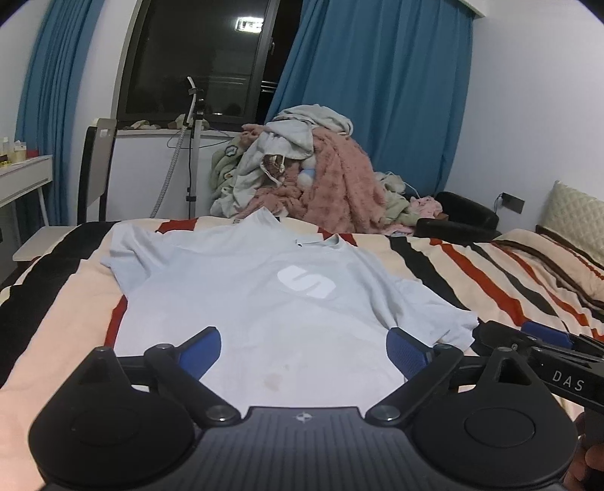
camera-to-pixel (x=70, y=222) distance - 4.6 ft
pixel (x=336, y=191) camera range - 4.0 ft
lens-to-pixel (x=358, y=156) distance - 4.5 ft
